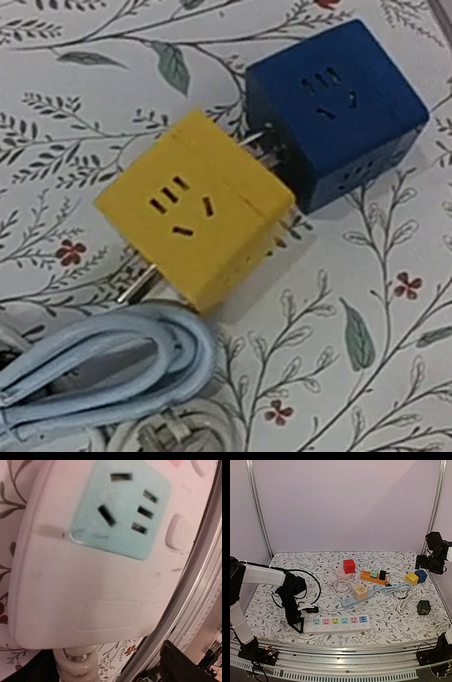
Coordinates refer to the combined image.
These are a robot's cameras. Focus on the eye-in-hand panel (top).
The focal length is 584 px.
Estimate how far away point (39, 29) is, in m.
0.308
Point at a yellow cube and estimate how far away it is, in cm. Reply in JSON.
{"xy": [193, 210], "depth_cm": 22.3}
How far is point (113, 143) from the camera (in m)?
0.292
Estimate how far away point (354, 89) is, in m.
0.234
